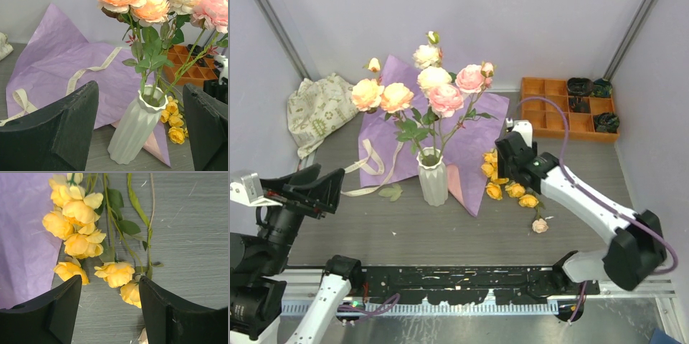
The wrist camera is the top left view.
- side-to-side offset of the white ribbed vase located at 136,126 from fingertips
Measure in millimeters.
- 11 mm to the left.
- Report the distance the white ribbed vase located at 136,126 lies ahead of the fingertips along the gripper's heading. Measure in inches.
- 3.6 in.
